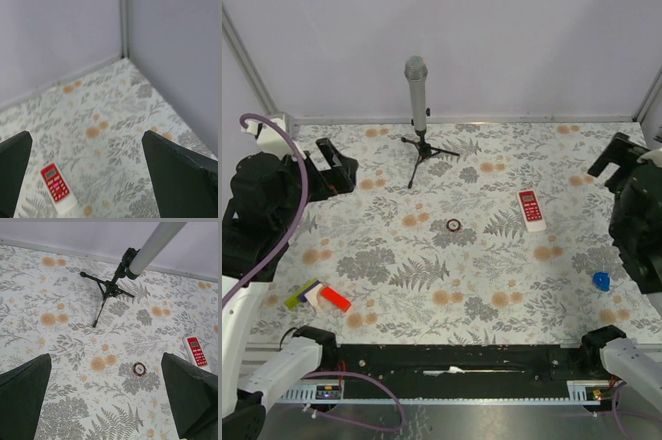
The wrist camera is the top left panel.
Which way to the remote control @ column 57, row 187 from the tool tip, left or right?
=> I'd say left.
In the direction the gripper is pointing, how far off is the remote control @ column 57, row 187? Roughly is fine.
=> I'd say 9 centimeters.
